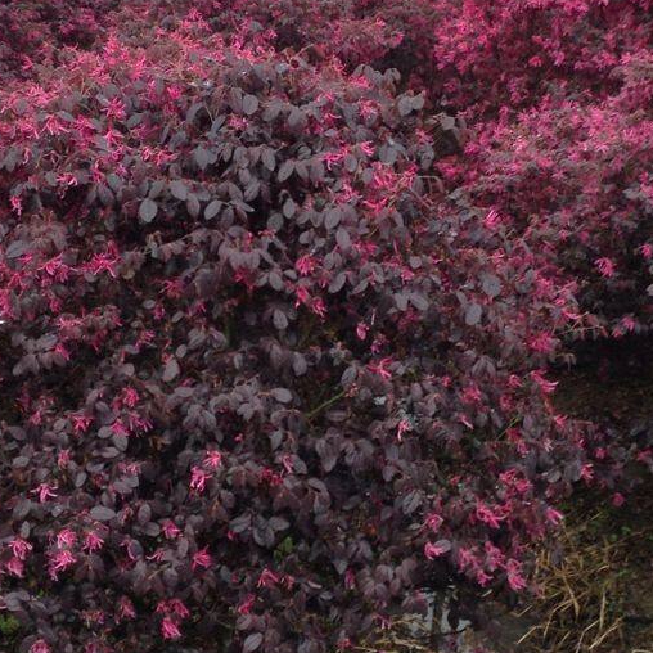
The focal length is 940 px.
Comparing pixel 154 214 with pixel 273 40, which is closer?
pixel 154 214

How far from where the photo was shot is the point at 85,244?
2.35 metres

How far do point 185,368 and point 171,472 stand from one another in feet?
0.84

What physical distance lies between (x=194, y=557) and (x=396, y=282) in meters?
0.80

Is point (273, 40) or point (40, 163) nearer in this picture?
point (40, 163)

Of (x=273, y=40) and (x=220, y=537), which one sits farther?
(x=273, y=40)

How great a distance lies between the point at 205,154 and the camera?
2.25 meters

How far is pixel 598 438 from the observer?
3748 mm

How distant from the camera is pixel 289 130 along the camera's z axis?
2356 mm

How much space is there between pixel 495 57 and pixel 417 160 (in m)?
3.23

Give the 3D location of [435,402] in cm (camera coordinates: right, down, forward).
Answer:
(26, 18, 234)

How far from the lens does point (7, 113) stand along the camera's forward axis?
2486mm

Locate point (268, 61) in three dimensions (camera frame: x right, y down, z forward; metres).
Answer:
(-0.16, -0.72, 2.48)

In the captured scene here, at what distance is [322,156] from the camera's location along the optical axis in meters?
2.27

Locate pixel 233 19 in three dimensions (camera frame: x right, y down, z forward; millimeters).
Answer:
(-518, -1703, 5056)

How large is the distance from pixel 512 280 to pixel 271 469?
0.94 m

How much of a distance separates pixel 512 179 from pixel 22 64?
3.38 metres

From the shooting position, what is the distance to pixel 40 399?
2341 mm

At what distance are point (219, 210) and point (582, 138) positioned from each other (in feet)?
7.04

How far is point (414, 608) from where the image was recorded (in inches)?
96.1

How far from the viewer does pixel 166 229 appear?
235 centimetres
